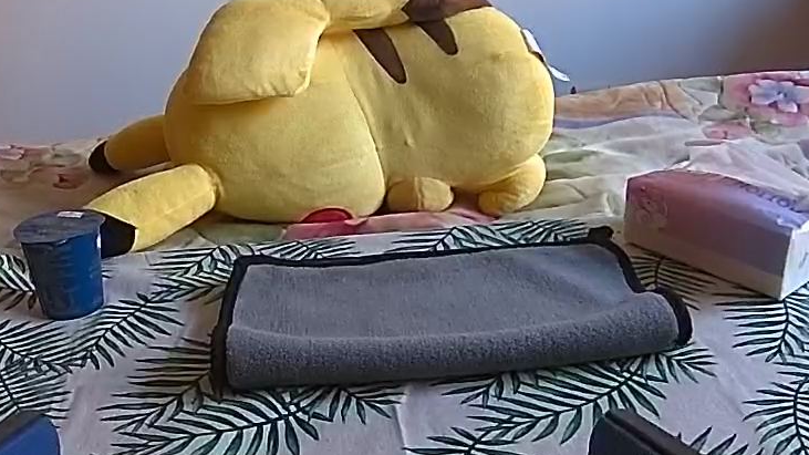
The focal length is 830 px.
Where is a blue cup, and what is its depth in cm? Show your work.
Position in the image: (65, 264)
Endpoints: (24, 266), (102, 266)
Size in pixels = 102 - 24 = 78 px
Physical size ≈ 5.7 cm
Depth = focal length × physical size / size in pixels = 830 × 5.7 / 78 = 60.7 cm
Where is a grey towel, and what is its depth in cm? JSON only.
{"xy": [450, 319], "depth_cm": 52.4}
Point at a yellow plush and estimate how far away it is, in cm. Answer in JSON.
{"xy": [356, 114], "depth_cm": 76.9}
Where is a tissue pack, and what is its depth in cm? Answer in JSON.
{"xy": [727, 230], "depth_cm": 55.5}
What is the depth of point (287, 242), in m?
0.685
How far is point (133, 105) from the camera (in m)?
1.804
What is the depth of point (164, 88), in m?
1.791
